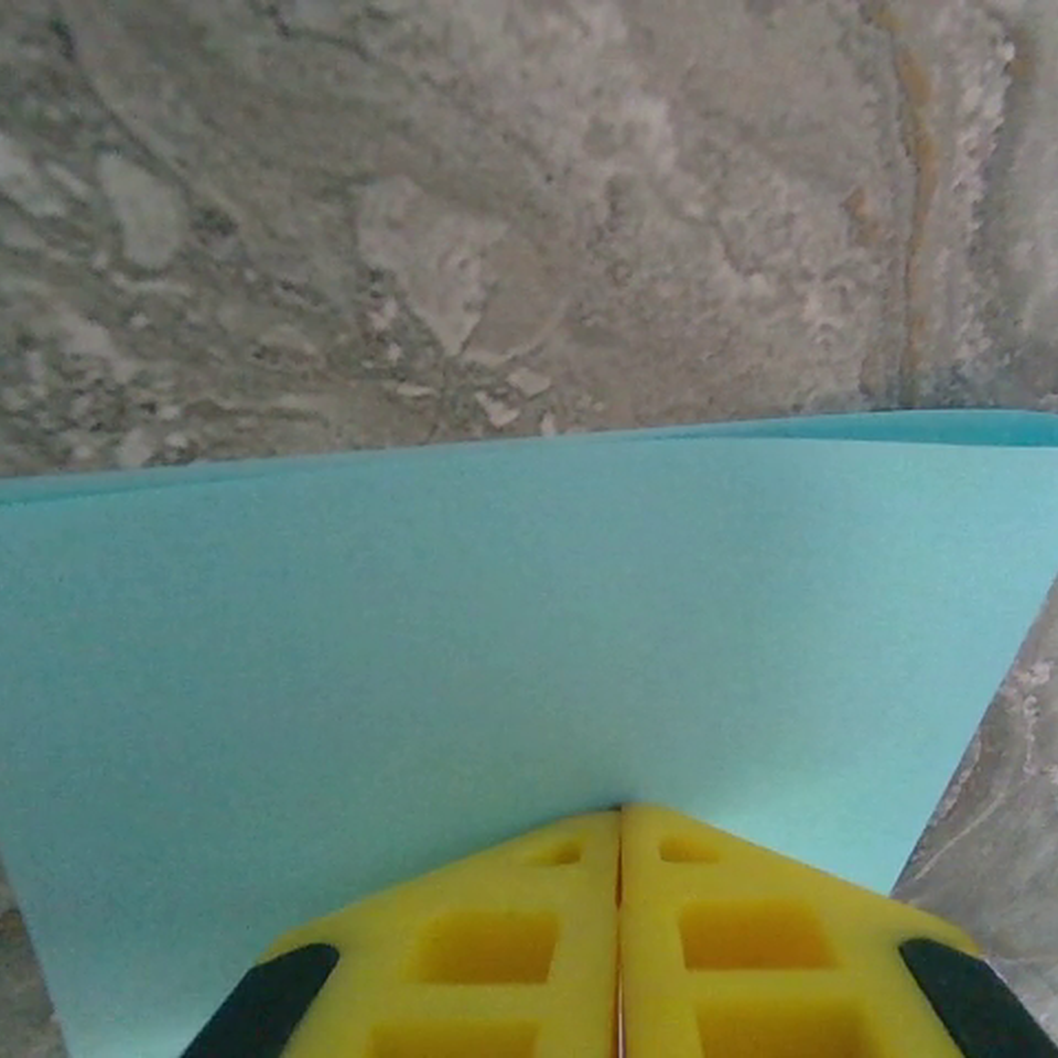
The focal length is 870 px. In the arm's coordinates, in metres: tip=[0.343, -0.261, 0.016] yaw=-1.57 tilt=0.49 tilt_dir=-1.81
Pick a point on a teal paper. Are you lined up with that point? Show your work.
Teal paper: at (250, 693)
Spot straight below the gripper: (610, 850)
Gap right in the image ≈ -0.030 m
Gap up in the image ≈ 0.036 m
Image right, in the arm's axes = (cos(yaw), sin(yaw)) = (cos(-1.57), sin(-1.57)) = (0.001, -1.000)
Image up, in the arm's axes = (-sin(yaw), cos(yaw)) = (1.000, 0.001)
Move = gap right × image right + gap up × image up = -0.030 × (0.001, -1.000) + 0.036 × (1.000, 0.001) = (0.036, 0.030) m
New position = tip + move = (0.343, -0.261) + (0.036, 0.030) = (0.379, -0.231) m
Distance to move = √(0.036² + 0.030²) = 0.047 m
Lined up (within 0.02 m)? 0.047 ≥ 0.02, so no
